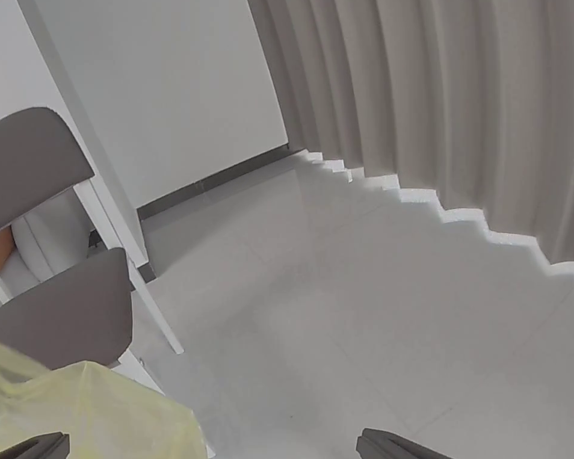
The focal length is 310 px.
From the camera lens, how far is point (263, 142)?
211.9 centimetres

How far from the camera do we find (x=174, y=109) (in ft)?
5.775

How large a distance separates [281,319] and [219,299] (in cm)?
27.0

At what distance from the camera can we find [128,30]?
4.848 feet

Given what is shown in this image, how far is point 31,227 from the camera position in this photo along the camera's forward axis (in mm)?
917

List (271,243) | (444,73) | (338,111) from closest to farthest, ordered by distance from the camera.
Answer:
(444,73), (271,243), (338,111)

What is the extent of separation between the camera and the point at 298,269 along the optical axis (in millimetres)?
1168

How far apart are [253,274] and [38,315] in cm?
79.6

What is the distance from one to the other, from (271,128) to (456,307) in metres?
1.641

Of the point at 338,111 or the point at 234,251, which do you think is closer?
the point at 234,251

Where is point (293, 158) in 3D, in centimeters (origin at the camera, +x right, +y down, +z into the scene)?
(5.1, -49.6, 220.7)

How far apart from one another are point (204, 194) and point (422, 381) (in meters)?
1.695

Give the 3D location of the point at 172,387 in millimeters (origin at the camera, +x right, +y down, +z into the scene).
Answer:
(-323, 462, 789)

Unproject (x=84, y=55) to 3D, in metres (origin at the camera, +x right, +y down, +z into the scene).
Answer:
(-1.053, -1.028, 1.402)

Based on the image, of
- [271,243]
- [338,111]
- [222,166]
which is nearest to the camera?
[271,243]

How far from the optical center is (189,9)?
1603mm

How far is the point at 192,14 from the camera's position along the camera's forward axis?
161.9 cm

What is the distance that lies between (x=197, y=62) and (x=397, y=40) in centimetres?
115.3

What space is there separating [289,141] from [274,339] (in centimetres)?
160.6

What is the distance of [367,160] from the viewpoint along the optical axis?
1.585 m

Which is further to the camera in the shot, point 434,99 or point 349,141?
point 349,141

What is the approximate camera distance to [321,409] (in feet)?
2.244

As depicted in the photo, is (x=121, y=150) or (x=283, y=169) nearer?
(x=121, y=150)
